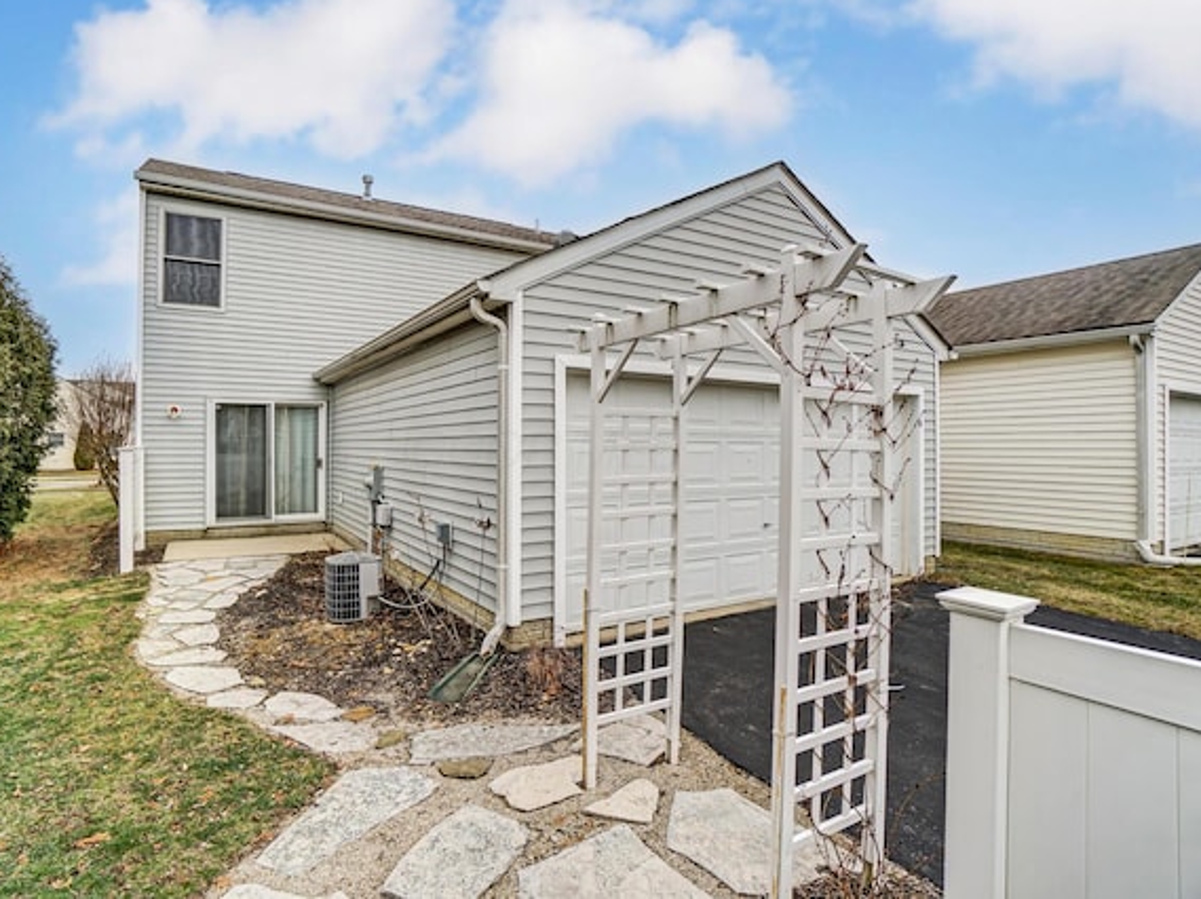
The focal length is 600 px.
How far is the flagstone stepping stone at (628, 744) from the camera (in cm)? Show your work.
Edge pixels: (598, 741), (666, 741)
Real span ~ 37.9 cm
Span in the image = 666 - 598 = 68 px
Distance = focal length * real span / span in the image = 600 * 37.9 / 68 = 334.4 cm
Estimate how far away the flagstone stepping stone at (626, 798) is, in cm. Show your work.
Edge pixels: (584, 808), (653, 820)
Real span ~ 31.1 cm
Span in the image = sqrt((653 - 584)**2 + (820 - 808)**2) = 70 px
Distance = focal length * real span / span in the image = 600 * 31.1 / 70 = 266.6 cm
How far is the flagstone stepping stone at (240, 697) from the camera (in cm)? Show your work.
Edge pixels: (206, 701), (266, 696)
Real span ~ 39.2 cm
Span in the image = sqrt((266 - 206)**2 + (701 - 696)**2) = 60 px
Distance = focal length * real span / span in the image = 600 * 39.2 / 60 = 392.0 cm
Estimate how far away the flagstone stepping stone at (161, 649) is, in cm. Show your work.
Edge pixels: (135, 648), (181, 647)
Real span ~ 36.4 cm
Span in the image = sqrt((181 - 135)**2 + (648 - 647)**2) = 46 px
Distance = focal length * real span / span in the image = 600 * 36.4 / 46 = 474.8 cm
